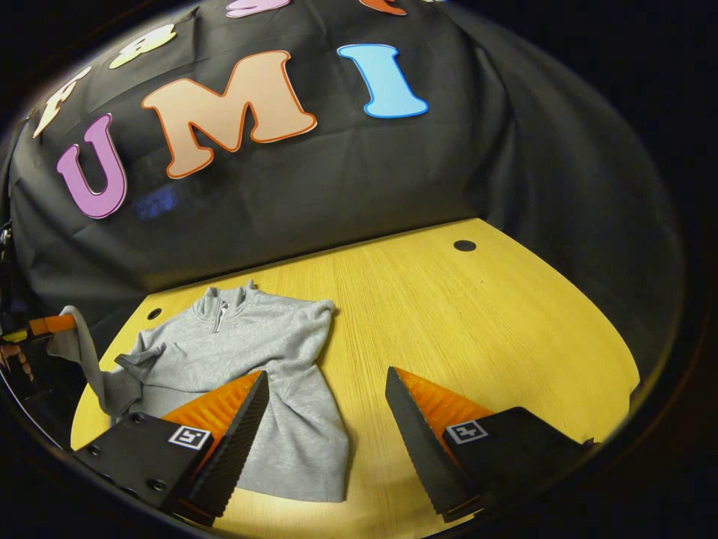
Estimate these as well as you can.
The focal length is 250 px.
<question>Estimate how far from the lens pixel (236,116) is. I need it in cm. Format: JSON</question>
<answer>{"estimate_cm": 38.4}</answer>
<question>Of pixel (484,161) and pixel (215,347), which sits deeper in the scene? Format: JSON</question>
<answer>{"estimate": "pixel (484,161)"}</answer>
<question>Estimate how far from the lens pixel (430,278) is. I need it in cm. Format: JSON</question>
<answer>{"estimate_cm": 46.4}</answer>
<question>Quick one: pixel (271,297) or pixel (450,340), which is farther out from the camera? Format: JSON</question>
<answer>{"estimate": "pixel (271,297)"}</answer>
